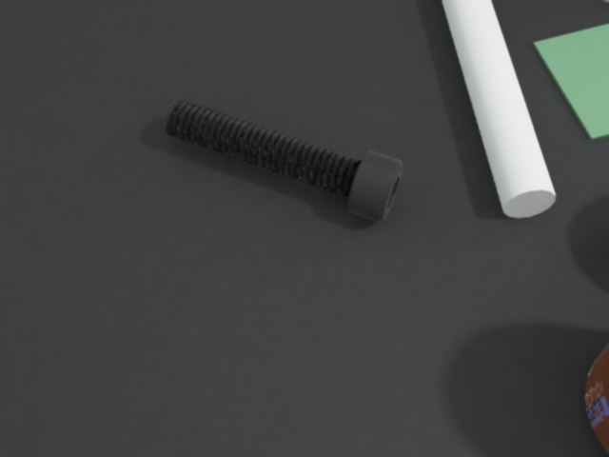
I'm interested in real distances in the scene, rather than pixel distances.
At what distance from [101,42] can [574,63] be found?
0.857 ft

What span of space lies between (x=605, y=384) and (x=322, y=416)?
117mm

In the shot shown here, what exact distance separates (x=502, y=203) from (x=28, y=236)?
0.750 feet

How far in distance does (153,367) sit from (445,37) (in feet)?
0.799

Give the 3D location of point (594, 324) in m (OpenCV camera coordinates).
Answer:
(0.132, 0.044, 0.381)

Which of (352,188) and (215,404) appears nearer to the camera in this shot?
(215,404)

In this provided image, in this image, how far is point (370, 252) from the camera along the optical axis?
0.399 metres

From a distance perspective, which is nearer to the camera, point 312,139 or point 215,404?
point 215,404

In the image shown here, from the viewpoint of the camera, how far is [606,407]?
13.10 inches

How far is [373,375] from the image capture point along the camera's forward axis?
0.368 m

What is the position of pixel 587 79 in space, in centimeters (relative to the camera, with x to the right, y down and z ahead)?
(15.2, -8.0, 45.1)

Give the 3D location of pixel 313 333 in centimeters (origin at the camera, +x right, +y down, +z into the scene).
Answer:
(0.4, 4.8, 37.8)

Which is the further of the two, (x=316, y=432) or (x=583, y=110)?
(x=583, y=110)

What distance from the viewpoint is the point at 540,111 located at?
0.442 metres

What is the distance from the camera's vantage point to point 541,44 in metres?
0.463

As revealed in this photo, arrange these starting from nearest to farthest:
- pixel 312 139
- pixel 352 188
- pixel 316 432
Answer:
pixel 316 432 < pixel 352 188 < pixel 312 139

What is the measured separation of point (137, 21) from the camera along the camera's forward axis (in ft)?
1.559

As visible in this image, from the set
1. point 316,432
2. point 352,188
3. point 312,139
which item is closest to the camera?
point 316,432

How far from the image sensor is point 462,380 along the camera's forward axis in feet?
1.205

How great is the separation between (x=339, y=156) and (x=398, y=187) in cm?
3.4

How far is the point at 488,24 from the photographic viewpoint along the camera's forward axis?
44.0 centimetres

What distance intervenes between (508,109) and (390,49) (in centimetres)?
8.5

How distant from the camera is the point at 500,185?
1.311 ft
